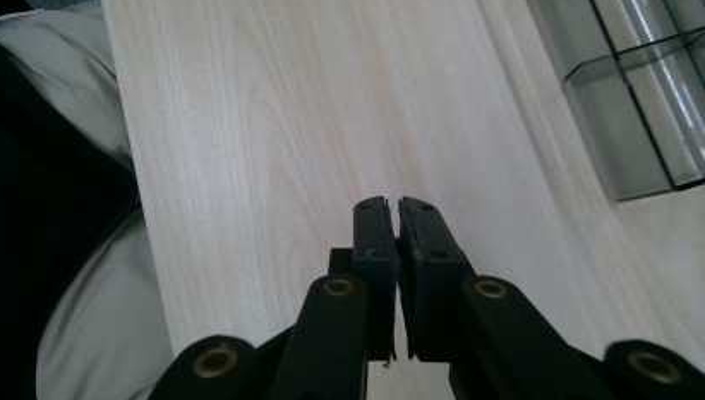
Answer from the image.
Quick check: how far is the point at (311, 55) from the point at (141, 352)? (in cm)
roughly 22.6 cm
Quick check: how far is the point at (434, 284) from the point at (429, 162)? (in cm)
roughly 12.0 cm
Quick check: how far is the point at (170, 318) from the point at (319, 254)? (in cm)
roughly 7.7 cm
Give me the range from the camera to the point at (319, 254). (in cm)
I'd say 18.0 cm.
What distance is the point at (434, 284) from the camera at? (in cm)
I'd say 7.1 cm.
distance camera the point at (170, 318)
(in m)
The camera is 0.178 m from the point at (170, 318).
